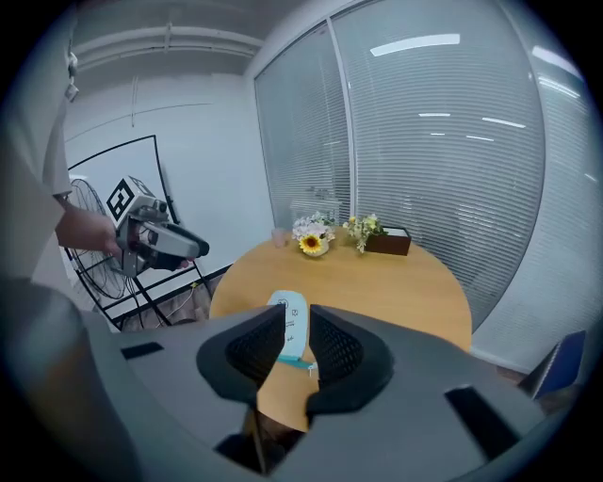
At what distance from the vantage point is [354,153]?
82.9 centimetres

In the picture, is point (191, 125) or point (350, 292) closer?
point (350, 292)

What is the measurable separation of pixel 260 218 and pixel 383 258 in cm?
167.8

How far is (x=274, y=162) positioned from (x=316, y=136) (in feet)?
2.118

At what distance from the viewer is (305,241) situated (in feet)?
2.027

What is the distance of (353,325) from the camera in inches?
2.96

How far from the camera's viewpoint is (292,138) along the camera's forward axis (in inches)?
45.84

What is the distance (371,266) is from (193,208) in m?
1.787

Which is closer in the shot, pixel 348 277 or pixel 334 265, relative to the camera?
pixel 348 277

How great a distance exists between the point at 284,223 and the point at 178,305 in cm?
167.2

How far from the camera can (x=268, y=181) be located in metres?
1.697

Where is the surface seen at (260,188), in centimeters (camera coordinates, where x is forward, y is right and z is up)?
(181.3, -52.3, 67.8)

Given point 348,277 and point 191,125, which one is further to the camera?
point 191,125

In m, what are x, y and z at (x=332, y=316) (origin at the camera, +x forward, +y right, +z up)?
(0.088, 0.022, -0.052)

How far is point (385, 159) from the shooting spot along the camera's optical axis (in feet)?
2.332

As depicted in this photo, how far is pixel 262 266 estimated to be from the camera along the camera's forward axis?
64.6 centimetres

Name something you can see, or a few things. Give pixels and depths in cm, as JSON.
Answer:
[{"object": "pouch", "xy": [289, 314], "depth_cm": 35.7}]

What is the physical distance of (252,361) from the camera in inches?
2.73
